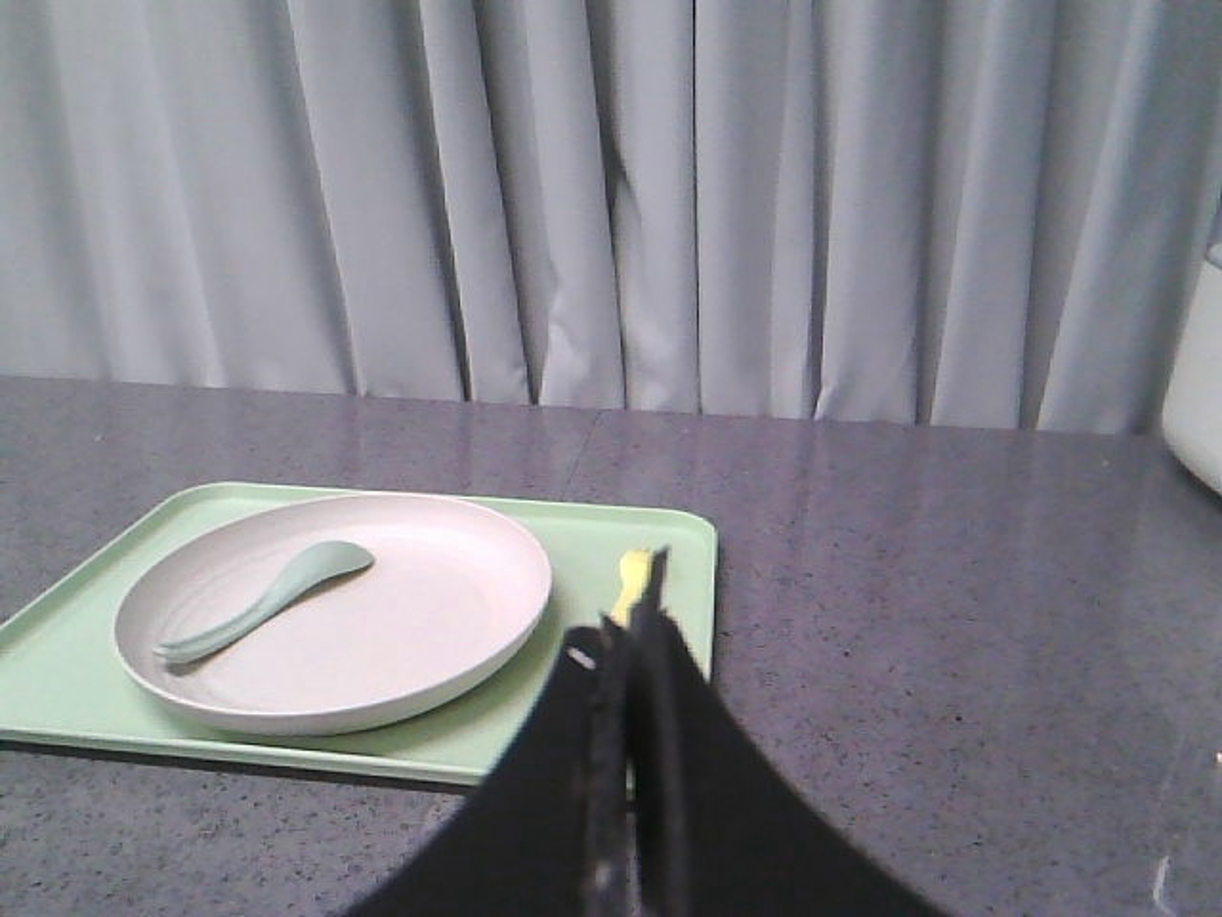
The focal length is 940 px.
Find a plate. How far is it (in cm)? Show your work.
Location: (388, 644)
Edge pixels: (121, 658), (550, 572)
Size in pixels = sqrt((550 - 121)^2 + (658 - 572)^2) = 438 px
Actual size: about 21.5 cm
Distance = focal length * actual size / size in pixels = 940 * 21.5 / 438 = 46.1 cm
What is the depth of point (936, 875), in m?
0.372
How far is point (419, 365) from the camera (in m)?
0.889
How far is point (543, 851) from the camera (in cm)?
6.9
